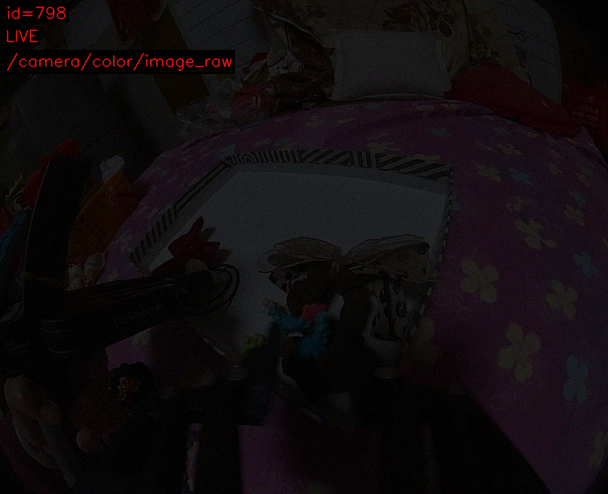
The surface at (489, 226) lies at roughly 168 mm from the camera.
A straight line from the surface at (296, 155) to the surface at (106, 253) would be 438 mm long.
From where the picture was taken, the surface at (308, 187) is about 270 mm away.
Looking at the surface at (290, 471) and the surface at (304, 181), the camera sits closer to the surface at (290, 471).
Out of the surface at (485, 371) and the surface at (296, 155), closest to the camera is the surface at (485, 371).
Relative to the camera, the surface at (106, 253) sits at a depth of 367 mm.
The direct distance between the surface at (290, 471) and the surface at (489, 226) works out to 255 mm.
